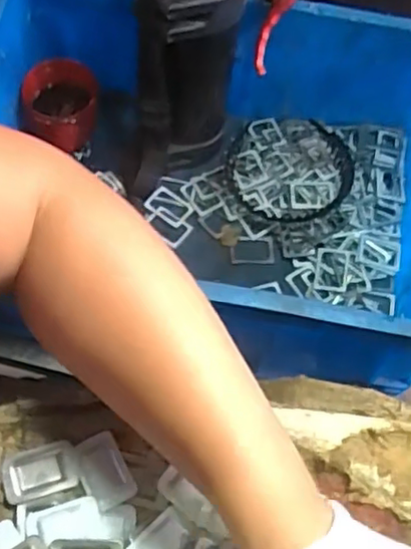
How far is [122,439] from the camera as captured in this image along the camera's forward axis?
351 millimetres

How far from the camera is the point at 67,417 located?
348 mm

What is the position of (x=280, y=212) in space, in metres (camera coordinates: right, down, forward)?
(0.084, -0.069, 0.725)

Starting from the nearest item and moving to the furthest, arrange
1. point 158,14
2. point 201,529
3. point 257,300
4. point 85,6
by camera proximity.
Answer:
point 201,529
point 257,300
point 158,14
point 85,6

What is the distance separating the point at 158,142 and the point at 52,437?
1.377ft

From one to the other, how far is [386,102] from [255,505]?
58.1cm

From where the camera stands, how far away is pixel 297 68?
0.71 metres

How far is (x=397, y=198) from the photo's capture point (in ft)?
2.40

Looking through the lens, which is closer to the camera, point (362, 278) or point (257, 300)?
point (257, 300)

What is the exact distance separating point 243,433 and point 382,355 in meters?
0.32

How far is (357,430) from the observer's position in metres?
0.35

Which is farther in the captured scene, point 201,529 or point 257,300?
point 257,300

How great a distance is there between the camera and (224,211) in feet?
2.36

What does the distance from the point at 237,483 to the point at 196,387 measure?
0.04m

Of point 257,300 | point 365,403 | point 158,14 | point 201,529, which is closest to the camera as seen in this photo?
point 201,529

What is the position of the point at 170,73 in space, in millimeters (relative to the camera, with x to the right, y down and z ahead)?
(-36, -206, 669)

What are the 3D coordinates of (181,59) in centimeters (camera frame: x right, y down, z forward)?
(-2.4, -21.5, 65.6)

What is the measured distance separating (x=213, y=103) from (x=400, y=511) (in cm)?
51.3

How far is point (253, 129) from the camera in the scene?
2.508ft

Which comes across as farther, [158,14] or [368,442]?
[158,14]

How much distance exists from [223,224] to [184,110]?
0.440ft

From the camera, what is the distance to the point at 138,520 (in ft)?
1.10

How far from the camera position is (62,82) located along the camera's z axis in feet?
2.36
